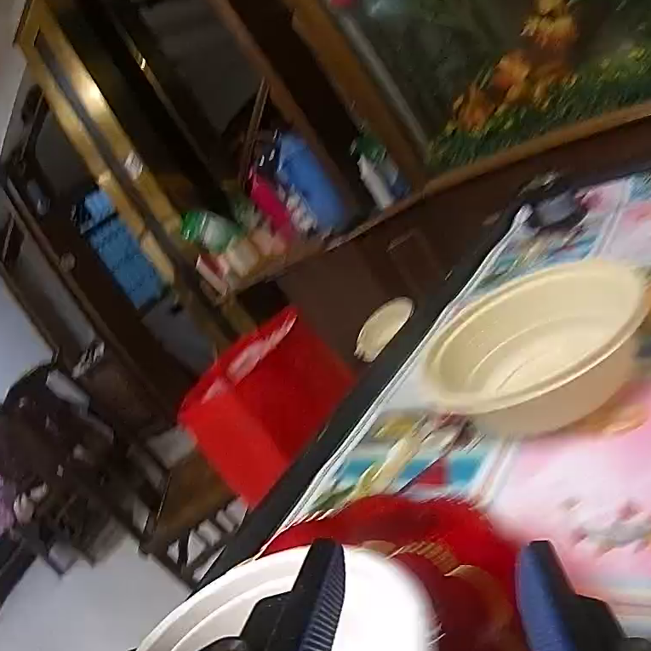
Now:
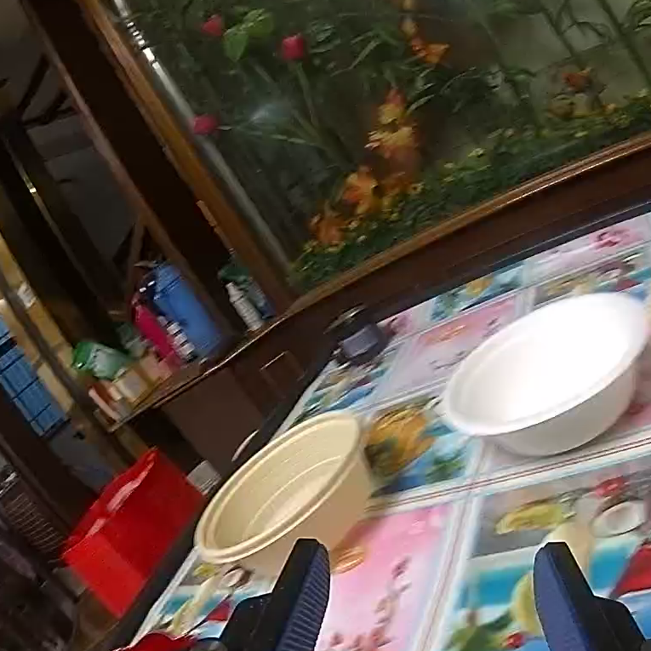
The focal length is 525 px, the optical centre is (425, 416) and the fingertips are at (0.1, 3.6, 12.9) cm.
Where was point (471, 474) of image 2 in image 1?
out of view
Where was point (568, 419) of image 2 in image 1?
out of view
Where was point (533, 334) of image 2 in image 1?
out of view
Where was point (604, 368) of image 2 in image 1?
out of view
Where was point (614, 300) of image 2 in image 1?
out of view
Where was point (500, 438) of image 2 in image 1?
out of view
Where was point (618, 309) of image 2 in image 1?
out of view
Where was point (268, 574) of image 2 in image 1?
[502, 436]
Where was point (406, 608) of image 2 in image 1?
out of view
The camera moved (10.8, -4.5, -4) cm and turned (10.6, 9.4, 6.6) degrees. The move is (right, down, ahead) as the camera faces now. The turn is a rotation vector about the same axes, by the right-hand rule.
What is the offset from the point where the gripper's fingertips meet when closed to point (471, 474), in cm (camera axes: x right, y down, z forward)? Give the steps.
Same point in image 1: out of view, so can't triangulate
Estimated depth ≈ 31.9 cm
Right of the camera = (x - centre x) · depth / focal length = (471 - 425) · 31.9 / 525 = 2.8 cm
Down from the camera = (y - centre y) · depth / focal length = (474 - 416) · 31.9 / 525 = 3.5 cm
From the fingertips = (right, down, depth) - fingertips = (2.8, 3.5, 31.9) - (0.1, 3.6, 12.9) = (2.7, -0.1, 19.0) cm
Between the fingers? no
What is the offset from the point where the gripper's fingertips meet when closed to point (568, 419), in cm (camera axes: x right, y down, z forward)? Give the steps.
Same point in image 1: out of view, so can't triangulate
Estimated depth ≈ 25.3 cm
Right of the camera ≈ 7.1 cm
Down from the camera ≈ 0.1 cm
From the fingertips = (right, down, depth) - fingertips = (7.1, 0.1, 25.3) - (0.1, 3.6, 12.9) = (7.0, -3.5, 12.4) cm
Between the fingers? no
